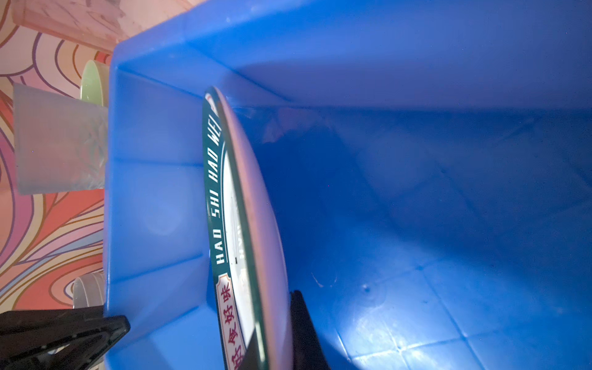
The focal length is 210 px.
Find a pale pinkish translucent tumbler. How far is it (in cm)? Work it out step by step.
Pixel: (58, 141)
Opposite edges: (59, 192), (60, 95)
Span in pixels = √((60 - 59)² + (192 - 95)²) = 97 px
True span ≈ 7.7 cm
Depth = focal length × true span / span in pixels = 210 × 7.7 / 97 = 16.7 cm
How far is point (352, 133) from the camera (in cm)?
13.8
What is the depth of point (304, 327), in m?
0.070
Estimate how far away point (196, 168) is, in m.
0.214
